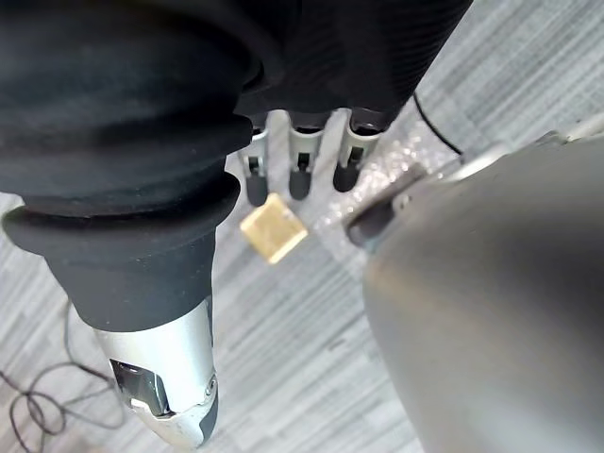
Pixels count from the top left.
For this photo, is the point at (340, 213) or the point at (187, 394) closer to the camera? The point at (187, 394).
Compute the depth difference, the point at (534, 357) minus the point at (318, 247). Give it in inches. -19.4 in.
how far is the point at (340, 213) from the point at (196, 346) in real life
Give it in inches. 20.7 in.
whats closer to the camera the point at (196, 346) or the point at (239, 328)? The point at (196, 346).
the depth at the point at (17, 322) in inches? 31.5 in.
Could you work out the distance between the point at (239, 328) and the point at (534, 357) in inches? 24.4 in.
